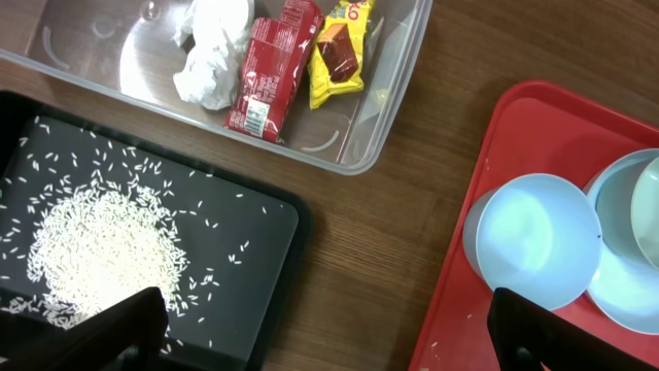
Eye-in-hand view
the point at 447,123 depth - 13.0 inches
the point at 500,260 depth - 12.9 inches
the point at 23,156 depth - 10.9 inches
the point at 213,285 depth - 11.6 inches
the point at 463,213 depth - 12.7 inches
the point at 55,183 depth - 11.0 inches
